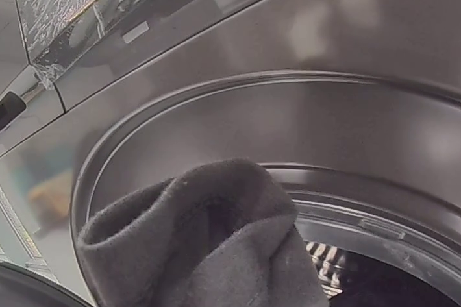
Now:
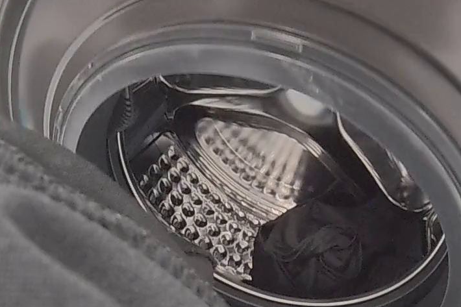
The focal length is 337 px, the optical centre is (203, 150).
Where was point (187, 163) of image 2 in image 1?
hidden
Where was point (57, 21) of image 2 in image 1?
[149, 168]
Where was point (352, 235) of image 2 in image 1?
out of view
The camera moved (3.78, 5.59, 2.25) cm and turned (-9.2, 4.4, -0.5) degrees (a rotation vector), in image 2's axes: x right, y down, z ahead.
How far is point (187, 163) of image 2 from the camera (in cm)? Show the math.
Same point in image 1: hidden, so can't triangulate
Depth by eye: about 57.7 cm
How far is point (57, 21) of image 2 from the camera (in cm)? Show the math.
Same point in image 1: (149, 168)
Lens distortion: too large to triangulate
Depth by eye: about 18.7 cm
